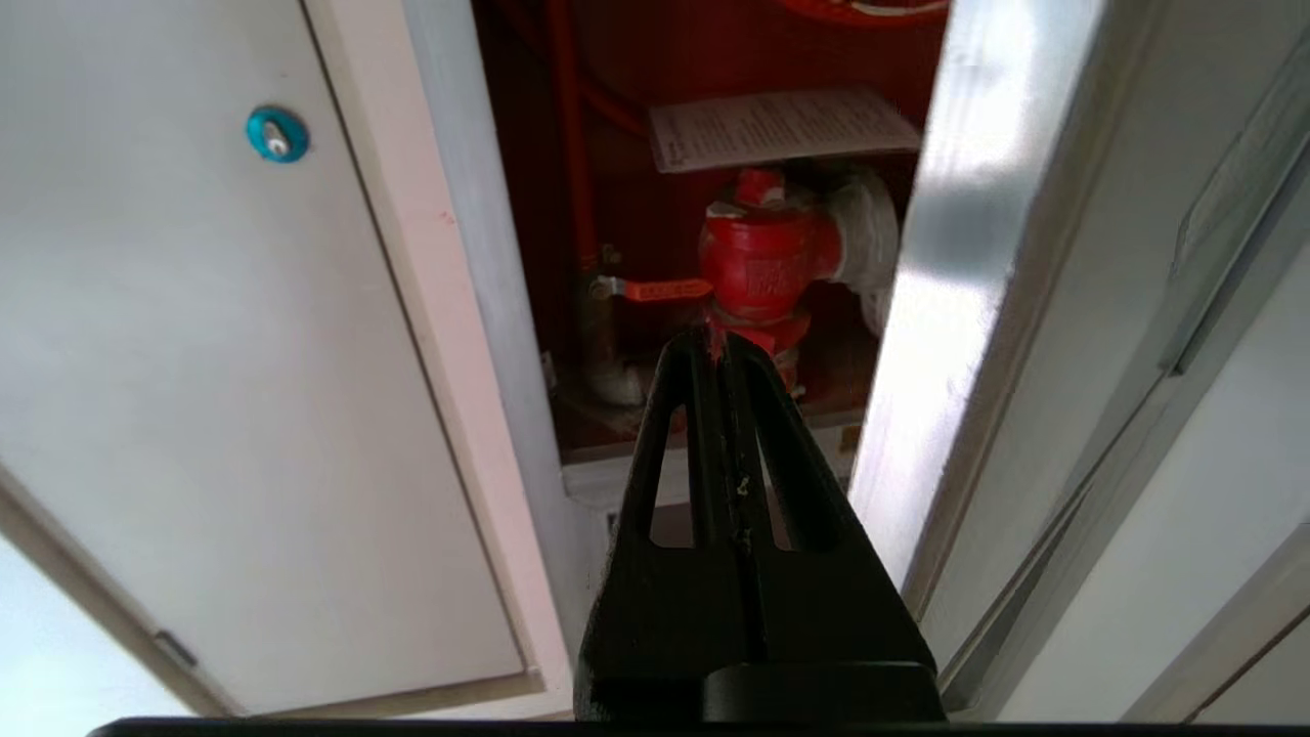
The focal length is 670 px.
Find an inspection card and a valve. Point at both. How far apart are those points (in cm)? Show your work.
Inspection card: pixel (784, 127), depth ≈ 52.4 cm
Valve: pixel (758, 262), depth ≈ 57.2 cm
Gap in the image plane ≈ 10.0 cm
Depth gap = 57.2 − 52.4 = 4.8 cm
Total distance = √(gap in the image plane² + depth gap²) = √(10.0² + 4.8²) = 11.1 cm
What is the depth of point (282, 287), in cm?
70.5
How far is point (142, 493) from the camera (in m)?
0.844
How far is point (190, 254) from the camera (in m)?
0.668
